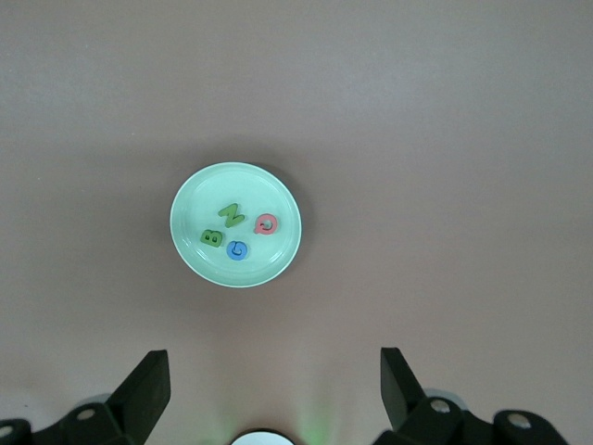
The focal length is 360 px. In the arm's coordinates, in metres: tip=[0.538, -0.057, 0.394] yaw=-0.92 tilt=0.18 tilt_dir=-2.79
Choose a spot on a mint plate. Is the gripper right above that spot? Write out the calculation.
Mint plate: pixel (198, 200)
Going straight down, the gripper lands at: (302, 188)
Error right in the image ≈ -0.160 m
Error up in the image ≈ -0.017 m
Image right, in the arm's axes = (cos(yaw), sin(yaw)) = (cos(-0.92), sin(-0.92)) = (0.606, -0.796)
Image up, in the arm's axes = (-sin(yaw), cos(yaw)) = (0.796, 0.606)
Move = error right · image right + error up · image up = -0.160 · (0.606, -0.796) + (-0.017) · (0.796, 0.606) = (-0.110, 0.117) m
Goal = tip + move = (0.538, -0.057) + (-0.110, 0.117) = (0.428, 0.060) m
Length of the move = √((-0.110)² + 0.117²) = 0.161 m
Lined up (within 0.02 m)? 0.161 ≥ 0.02, so no
